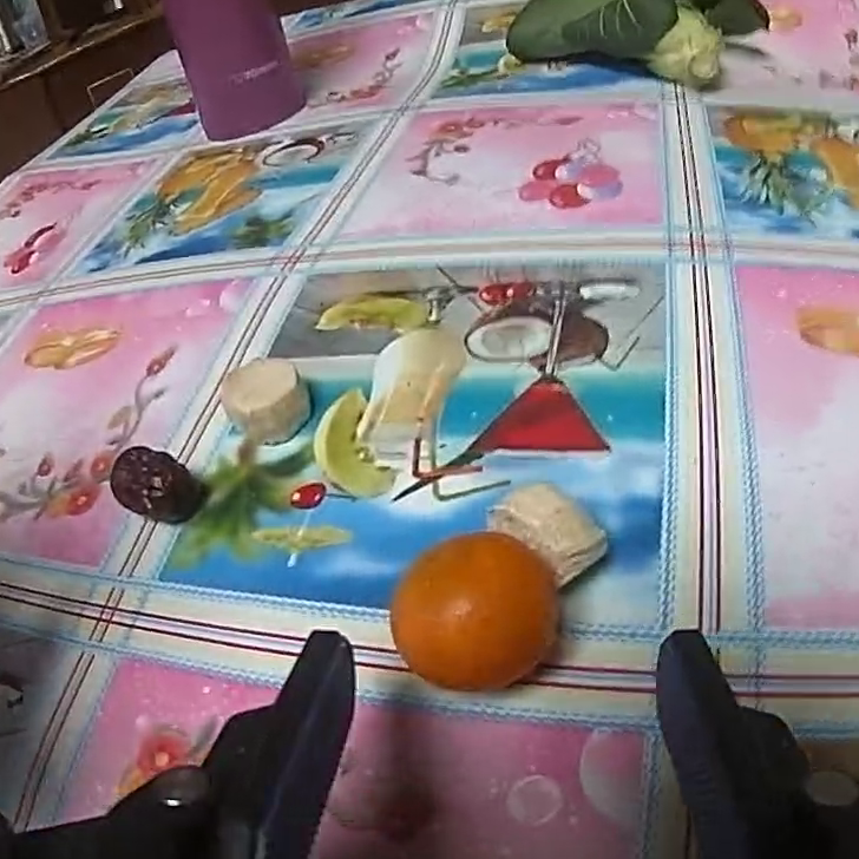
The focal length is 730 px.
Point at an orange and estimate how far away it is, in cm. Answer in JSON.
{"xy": [473, 609], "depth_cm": 12.5}
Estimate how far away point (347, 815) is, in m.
0.126
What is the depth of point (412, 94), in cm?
36.6
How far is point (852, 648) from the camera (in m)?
0.134
